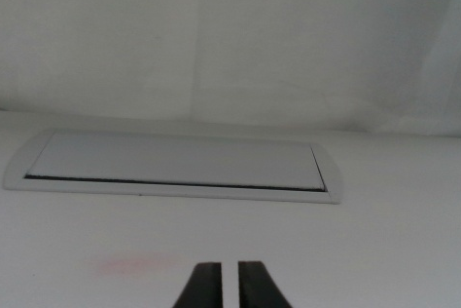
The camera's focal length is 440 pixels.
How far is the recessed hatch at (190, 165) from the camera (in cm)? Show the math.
Physical span ≈ 33.7 cm
Opposite edges: (14, 158), (335, 171)
Span in pixels = √((335 - 14)² + (171 - 158)²) = 321 px
Distance from the camera = focal length × physical span / span in pixels = 440 × 33.7 / 321 = 46.2 cm
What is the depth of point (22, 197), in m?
0.400
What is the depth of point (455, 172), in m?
0.514
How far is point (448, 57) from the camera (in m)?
0.533
